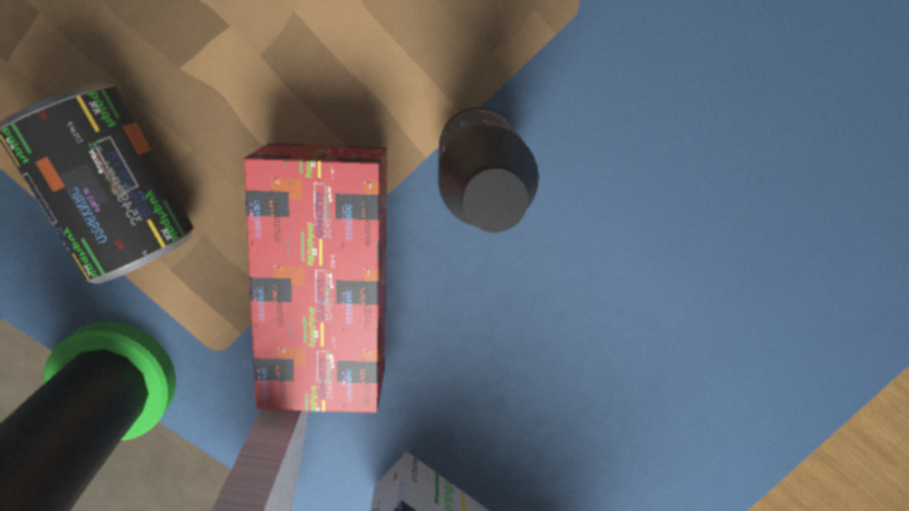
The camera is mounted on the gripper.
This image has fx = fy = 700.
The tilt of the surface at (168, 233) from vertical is 30°.
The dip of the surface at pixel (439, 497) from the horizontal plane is 90°.
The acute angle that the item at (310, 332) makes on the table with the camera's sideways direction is 88°.
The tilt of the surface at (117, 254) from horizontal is 8°.
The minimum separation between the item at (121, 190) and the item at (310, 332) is 4.4 cm.
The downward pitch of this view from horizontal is 73°.
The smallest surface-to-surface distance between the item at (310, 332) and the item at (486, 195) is 3.5 cm.
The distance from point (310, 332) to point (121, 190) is 14.3 cm.
